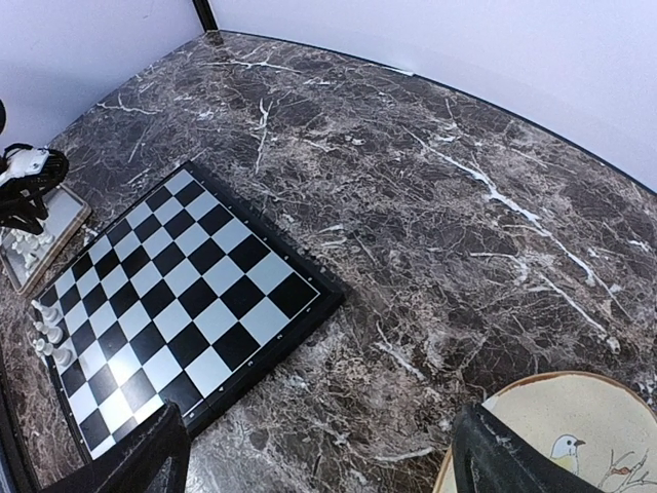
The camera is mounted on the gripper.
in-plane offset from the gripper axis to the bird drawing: right 0.18m / down 0.12m
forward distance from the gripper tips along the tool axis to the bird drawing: 0.04m
